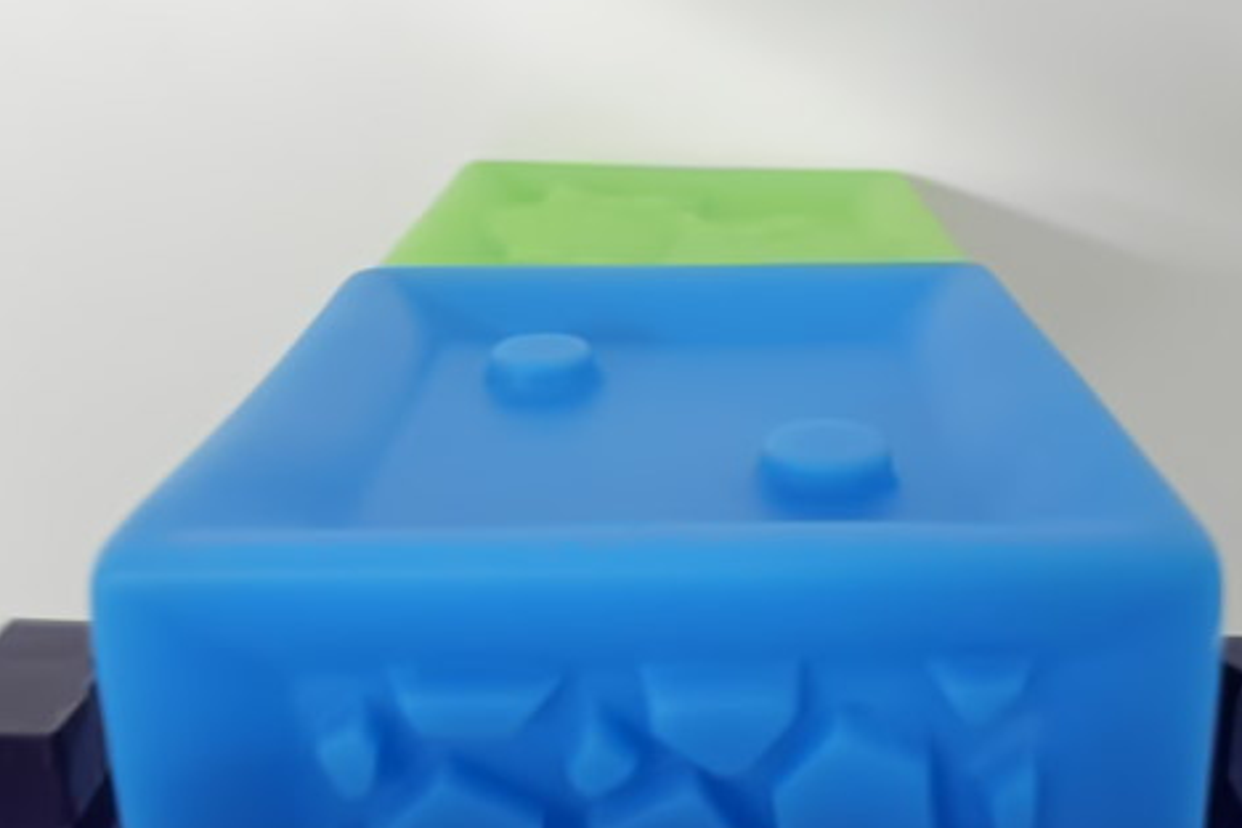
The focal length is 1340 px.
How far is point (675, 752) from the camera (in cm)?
6.8
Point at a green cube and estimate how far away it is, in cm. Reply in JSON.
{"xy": [502, 213], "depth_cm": 13.5}
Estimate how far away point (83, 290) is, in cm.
16.4
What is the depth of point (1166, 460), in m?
0.171
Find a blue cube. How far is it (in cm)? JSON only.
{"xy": [733, 601], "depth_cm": 6.6}
